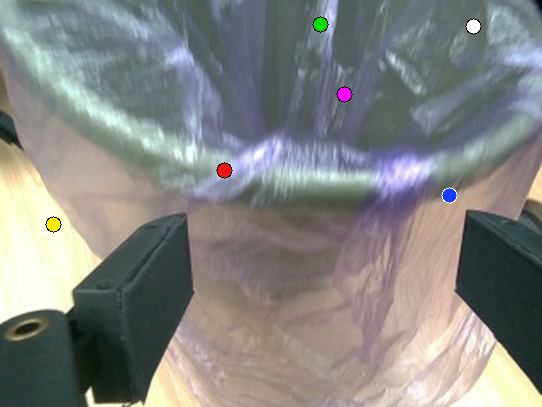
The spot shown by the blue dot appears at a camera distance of 4.3 inches.
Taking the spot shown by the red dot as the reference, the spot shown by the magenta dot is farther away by 4.8 inches.
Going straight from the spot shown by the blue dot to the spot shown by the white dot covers 3.4 inches.
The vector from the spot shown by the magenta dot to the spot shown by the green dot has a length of 1.7 inches.
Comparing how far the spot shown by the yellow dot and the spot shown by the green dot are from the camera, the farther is the spot shown by the yellow dot.
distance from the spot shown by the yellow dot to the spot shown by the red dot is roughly 9.8 inches
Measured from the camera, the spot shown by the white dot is 5.8 inches away.
